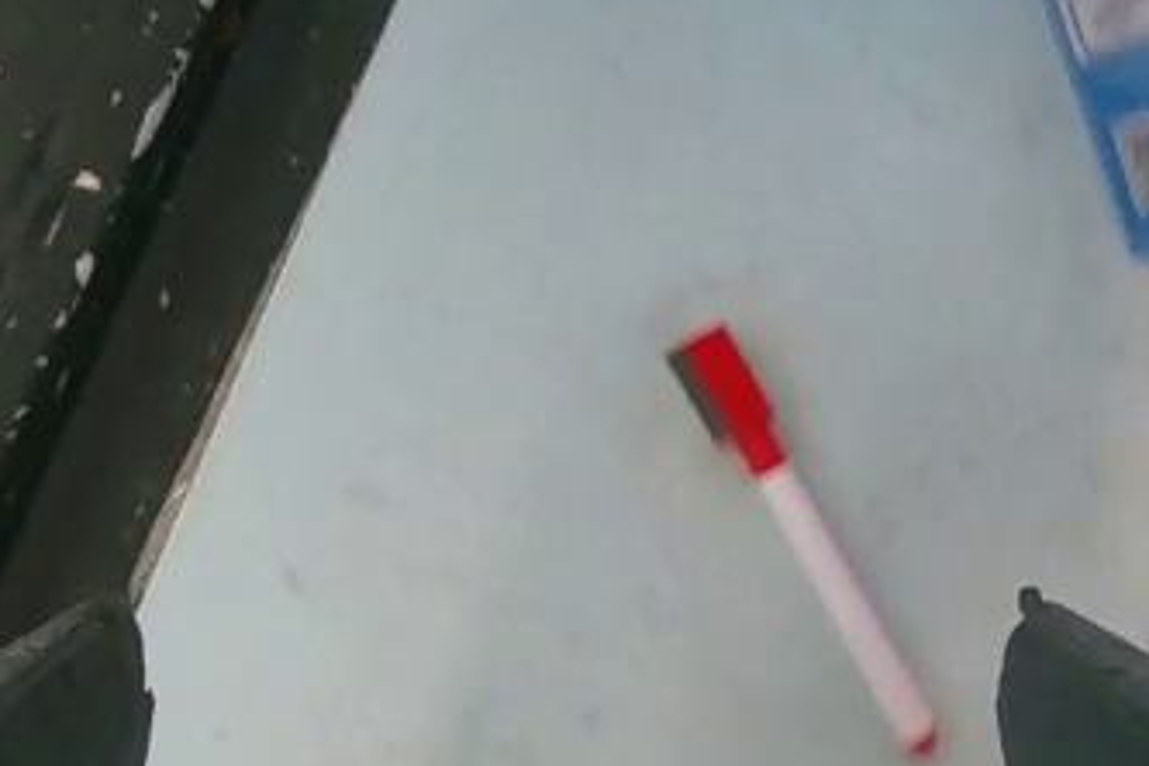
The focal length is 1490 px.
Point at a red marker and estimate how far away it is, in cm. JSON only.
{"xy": [709, 360], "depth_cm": 31.7}
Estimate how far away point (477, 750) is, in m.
0.306
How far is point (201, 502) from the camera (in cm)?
29.7
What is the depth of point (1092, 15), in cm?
21.7
